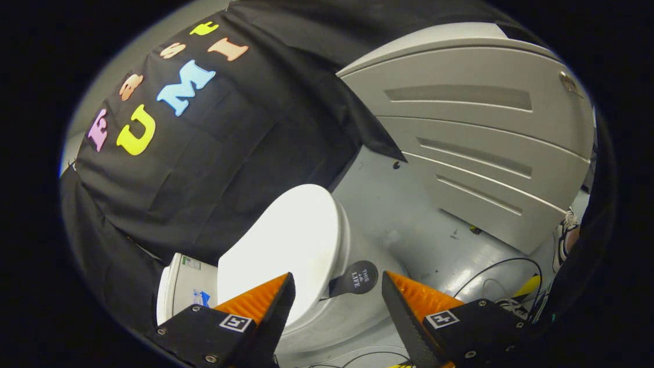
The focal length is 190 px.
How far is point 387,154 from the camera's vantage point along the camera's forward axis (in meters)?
0.92

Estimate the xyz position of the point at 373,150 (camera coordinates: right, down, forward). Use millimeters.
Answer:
(257, -223, 1038)

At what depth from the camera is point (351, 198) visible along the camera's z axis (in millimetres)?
917

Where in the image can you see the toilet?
(312, 281)

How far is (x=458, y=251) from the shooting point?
0.43 meters

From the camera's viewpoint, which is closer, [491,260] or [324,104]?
[491,260]

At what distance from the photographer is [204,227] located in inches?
36.68

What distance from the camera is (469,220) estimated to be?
382 millimetres

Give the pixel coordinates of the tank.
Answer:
(181,288)

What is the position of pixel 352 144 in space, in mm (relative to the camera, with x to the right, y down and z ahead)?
(169, -307, 1240)

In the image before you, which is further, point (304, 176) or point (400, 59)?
point (304, 176)

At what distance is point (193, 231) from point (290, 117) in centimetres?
95.6

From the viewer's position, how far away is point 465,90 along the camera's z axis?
13.7 centimetres

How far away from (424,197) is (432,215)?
8.7cm

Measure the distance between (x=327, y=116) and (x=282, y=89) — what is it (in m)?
0.34

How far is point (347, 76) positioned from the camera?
0.27 m

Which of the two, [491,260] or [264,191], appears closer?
[491,260]

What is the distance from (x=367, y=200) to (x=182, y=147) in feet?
3.47

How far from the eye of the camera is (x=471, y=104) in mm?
146
